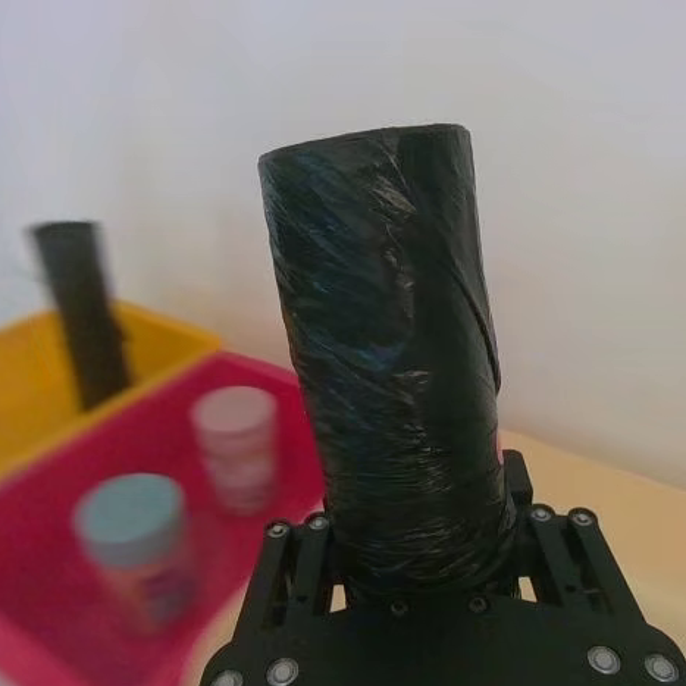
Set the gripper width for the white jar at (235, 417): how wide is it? I'd put it at 4.5 cm.
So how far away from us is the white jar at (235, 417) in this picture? Maybe 36.8 cm.
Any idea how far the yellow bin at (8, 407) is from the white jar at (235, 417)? Roughly 25.6 cm in a straight line.
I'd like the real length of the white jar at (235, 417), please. Best guess, 8.4 cm.
